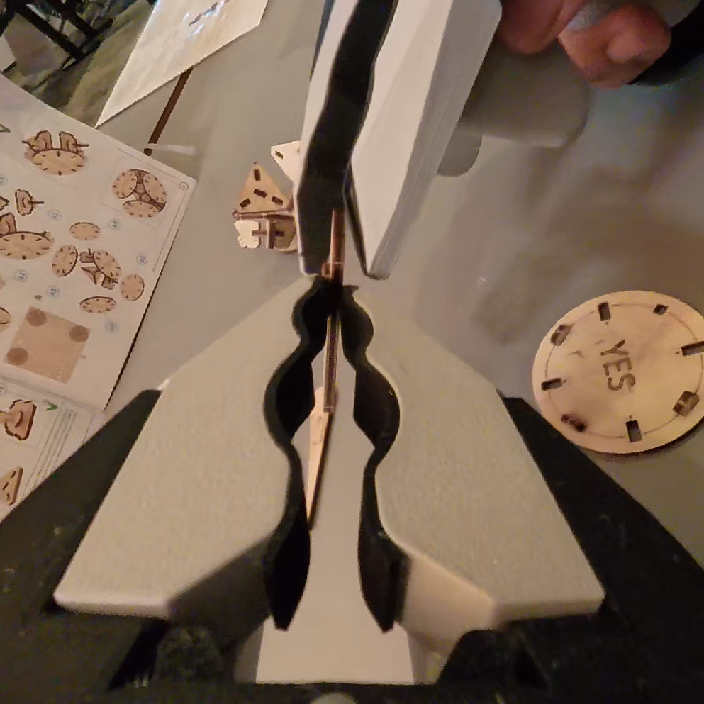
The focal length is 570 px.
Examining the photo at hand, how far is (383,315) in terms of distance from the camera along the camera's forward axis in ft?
0.39

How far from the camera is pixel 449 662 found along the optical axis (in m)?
0.06

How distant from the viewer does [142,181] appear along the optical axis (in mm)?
402

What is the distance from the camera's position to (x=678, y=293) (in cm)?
17.6

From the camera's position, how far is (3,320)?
0.34 m

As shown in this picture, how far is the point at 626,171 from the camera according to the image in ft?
0.67

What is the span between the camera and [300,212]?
16.4 cm

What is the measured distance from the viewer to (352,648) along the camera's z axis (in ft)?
0.63

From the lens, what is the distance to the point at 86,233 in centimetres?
37.5
